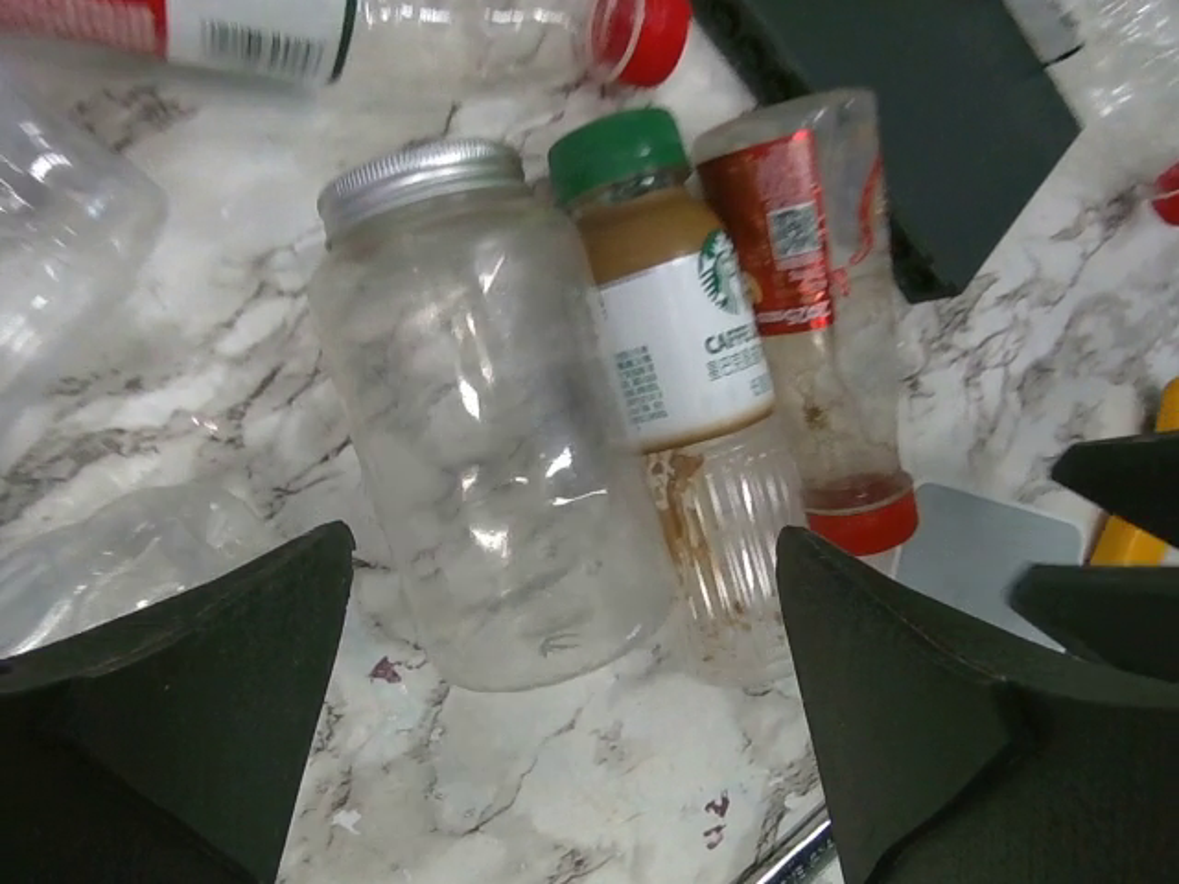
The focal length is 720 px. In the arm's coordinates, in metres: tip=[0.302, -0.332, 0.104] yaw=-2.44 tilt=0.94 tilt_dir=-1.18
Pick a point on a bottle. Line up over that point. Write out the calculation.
Bottle: pixel (693, 385)
Spot straight below the gripper: (531, 532)
Offset right in the image ≈ 0.051 m
Offset up in the image ≈ 0.037 m
Image right, in the arm's axes = (cos(yaw), sin(yaw)) = (cos(-2.44), sin(-2.44)) = (-0.764, -0.645)
Image up, in the arm's axes = (-sin(yaw), cos(yaw)) = (0.645, -0.764)
Move = offset right · image right + offset up · image up = 0.051 · (-0.764, -0.645) + 0.037 · (0.645, -0.764) = (-0.015, -0.061) m
Goal = tip + move = (0.302, -0.332) + (-0.015, -0.061) = (0.287, -0.393) m
Distance to move = √((-0.015)² + (-0.061)²) = 0.063 m
Lined up before the move (within 0.02 m)? 0.063 ≥ 0.02, so no
